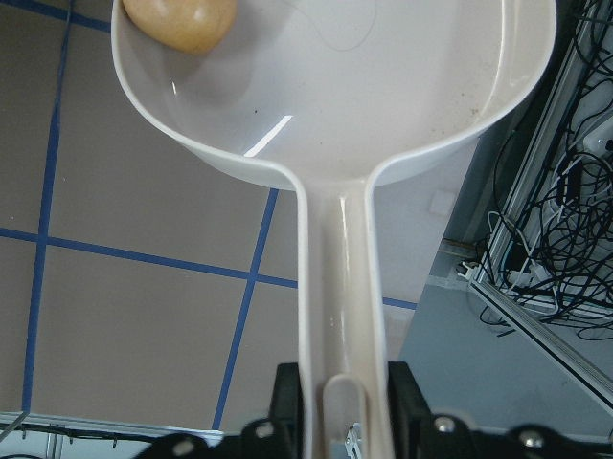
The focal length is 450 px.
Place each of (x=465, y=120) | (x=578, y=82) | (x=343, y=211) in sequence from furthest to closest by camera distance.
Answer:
(x=578, y=82), (x=465, y=120), (x=343, y=211)

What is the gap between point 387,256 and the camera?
22.00 inches

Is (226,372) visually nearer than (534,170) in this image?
Yes

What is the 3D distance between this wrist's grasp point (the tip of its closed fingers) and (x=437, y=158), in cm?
10.4

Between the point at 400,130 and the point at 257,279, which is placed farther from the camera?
the point at 257,279

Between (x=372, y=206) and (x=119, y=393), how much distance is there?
53.7 centimetres

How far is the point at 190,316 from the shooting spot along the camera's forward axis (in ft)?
1.802

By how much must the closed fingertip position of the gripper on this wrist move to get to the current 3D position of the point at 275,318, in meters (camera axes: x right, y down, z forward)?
(-0.053, 0.054, 0.408)

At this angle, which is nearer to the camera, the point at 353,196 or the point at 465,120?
the point at 353,196

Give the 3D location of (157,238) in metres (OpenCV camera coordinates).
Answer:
(-0.172, 0.008, 0.509)

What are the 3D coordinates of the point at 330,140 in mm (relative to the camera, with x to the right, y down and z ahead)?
(13, -50, 241)

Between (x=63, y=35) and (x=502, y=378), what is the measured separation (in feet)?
4.515

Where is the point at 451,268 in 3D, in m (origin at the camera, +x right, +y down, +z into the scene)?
(0.387, 0.100, 1.197)

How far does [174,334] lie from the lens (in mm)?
555

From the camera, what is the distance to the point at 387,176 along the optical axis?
0.178 metres

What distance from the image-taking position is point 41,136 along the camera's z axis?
45.5 cm

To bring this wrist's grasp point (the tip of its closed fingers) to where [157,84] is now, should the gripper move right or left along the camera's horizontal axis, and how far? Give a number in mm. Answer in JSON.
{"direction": "left", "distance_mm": 88}

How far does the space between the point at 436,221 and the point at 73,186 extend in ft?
1.378

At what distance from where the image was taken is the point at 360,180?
6.63 inches

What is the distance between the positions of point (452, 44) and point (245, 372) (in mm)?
480

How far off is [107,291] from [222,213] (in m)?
0.165

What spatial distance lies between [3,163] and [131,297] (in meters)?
0.196

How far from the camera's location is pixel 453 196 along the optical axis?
1.789 ft

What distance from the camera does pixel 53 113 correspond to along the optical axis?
1.475 feet

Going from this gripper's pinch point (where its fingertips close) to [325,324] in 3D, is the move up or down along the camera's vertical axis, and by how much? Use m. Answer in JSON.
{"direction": "up", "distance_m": 0.026}

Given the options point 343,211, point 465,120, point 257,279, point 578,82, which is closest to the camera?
point 343,211

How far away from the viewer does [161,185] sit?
490mm
